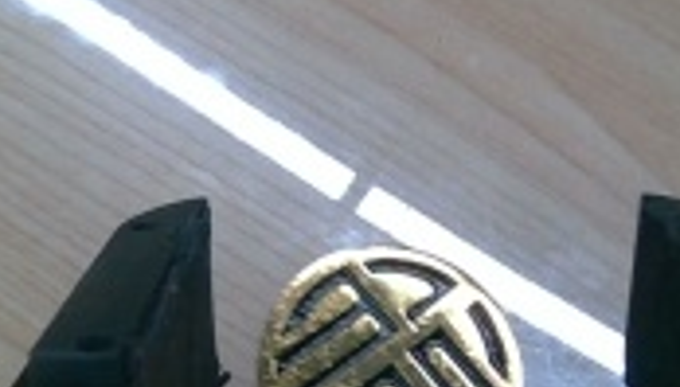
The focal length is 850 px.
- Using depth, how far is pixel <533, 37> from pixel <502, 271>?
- ~50 mm
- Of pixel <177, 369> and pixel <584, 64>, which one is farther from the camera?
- pixel <584, 64>
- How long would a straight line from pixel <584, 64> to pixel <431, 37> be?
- ~30 mm
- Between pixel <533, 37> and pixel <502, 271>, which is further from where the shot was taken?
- pixel <533, 37>
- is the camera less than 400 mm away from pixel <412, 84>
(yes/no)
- yes
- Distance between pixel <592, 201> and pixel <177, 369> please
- ~92 mm
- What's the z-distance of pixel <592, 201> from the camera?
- ~150 mm
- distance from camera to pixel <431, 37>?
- ~164 mm
